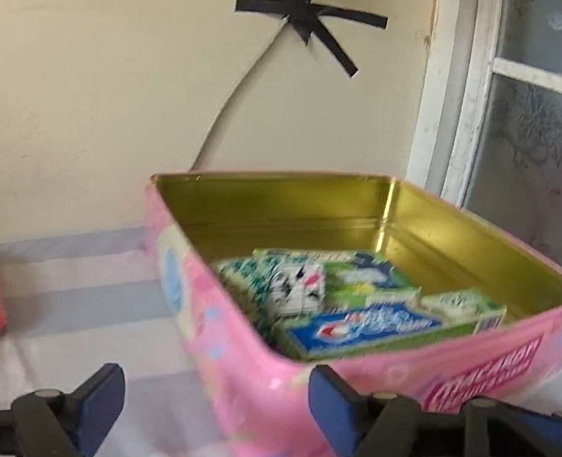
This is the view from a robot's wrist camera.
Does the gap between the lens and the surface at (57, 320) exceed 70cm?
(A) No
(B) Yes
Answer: (A)
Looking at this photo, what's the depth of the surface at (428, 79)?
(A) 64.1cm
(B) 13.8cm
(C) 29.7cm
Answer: (A)
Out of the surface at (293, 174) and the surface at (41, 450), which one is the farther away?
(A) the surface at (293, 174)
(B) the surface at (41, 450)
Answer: (A)
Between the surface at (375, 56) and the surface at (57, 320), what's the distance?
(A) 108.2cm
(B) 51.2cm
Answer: (B)
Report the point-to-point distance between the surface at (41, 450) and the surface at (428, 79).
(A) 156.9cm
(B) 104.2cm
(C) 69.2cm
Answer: (C)
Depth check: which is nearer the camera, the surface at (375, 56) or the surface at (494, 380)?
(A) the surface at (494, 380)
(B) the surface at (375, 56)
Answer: (A)
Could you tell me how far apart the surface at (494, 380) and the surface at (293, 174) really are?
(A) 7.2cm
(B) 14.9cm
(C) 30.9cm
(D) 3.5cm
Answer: (C)
